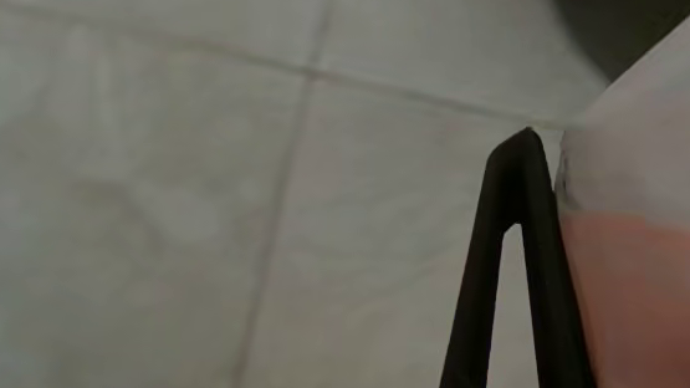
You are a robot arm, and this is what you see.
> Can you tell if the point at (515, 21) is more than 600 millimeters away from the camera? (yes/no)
No.
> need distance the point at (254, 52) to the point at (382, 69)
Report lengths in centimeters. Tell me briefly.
As the crow flies, the point at (254, 52) to the point at (382, 69) is 6.4 centimeters.
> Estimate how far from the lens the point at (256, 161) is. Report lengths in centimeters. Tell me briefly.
In this image, the depth of the point at (256, 161) is roughly 43.5 centimeters.
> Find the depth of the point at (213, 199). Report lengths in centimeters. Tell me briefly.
The camera is separated from the point at (213, 199) by 44.1 centimeters.
